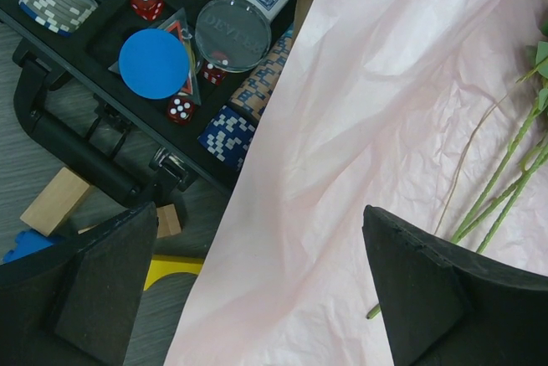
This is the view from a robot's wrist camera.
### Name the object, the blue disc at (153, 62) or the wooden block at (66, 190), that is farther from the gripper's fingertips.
the wooden block

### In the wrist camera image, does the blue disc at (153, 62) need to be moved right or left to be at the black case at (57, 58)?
left

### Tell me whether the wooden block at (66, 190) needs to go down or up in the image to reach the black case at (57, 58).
up

